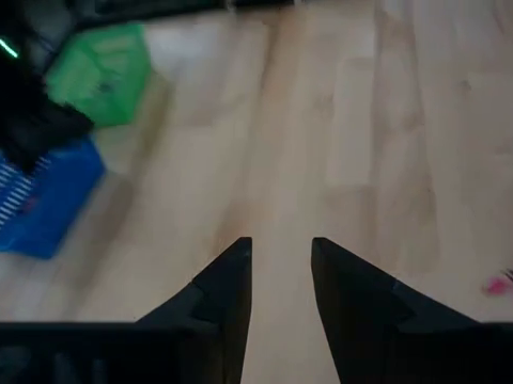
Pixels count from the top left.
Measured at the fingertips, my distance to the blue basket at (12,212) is 41.9 cm.
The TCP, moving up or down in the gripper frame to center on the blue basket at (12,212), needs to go 10.2 cm down.
